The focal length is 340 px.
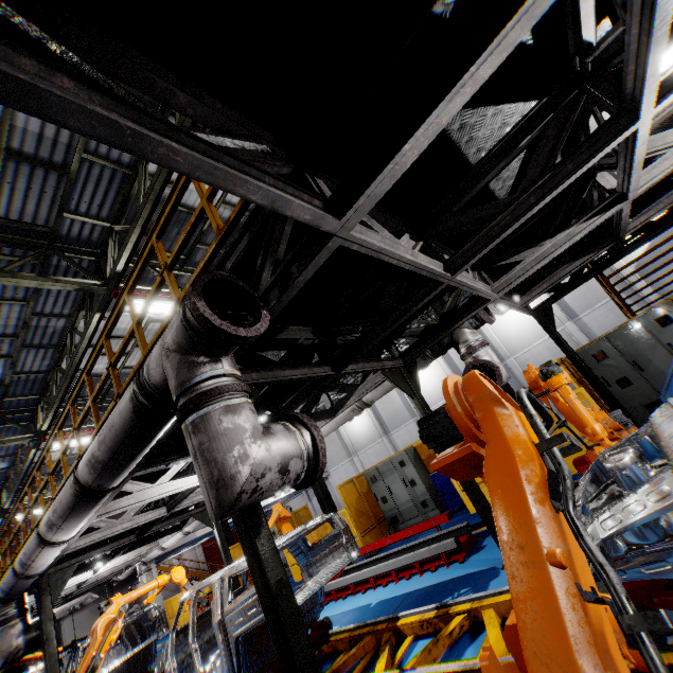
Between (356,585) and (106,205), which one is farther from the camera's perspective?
(356,585)

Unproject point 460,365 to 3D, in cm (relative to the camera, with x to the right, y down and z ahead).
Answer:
(926, 212, 2528)

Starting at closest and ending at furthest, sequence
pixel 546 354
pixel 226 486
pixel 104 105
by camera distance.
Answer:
1. pixel 104 105
2. pixel 226 486
3. pixel 546 354

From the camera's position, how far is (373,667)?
4.40 meters

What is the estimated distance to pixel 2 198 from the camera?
6.23m

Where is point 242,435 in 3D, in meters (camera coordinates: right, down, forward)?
(-0.61, 0.64, 2.21)

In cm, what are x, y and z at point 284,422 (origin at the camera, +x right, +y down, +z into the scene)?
(-40, 66, 262)

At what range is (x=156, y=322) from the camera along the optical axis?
36.2 ft

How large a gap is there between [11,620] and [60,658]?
19.8m

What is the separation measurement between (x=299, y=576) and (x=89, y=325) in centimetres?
1130

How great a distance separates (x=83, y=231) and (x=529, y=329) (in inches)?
937

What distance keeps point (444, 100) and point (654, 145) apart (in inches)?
174

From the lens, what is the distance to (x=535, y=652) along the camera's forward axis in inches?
41.8

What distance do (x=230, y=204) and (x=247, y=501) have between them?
8105 millimetres

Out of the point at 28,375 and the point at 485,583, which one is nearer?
the point at 485,583

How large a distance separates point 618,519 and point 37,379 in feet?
46.3

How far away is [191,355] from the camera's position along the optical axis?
7.84 ft

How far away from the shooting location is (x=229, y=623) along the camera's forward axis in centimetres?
475

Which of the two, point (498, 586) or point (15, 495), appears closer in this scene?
point (498, 586)

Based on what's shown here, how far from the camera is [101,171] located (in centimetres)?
660

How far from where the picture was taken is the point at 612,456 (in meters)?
3.47

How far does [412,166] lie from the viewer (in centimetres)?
318

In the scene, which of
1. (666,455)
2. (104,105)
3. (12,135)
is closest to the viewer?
(104,105)
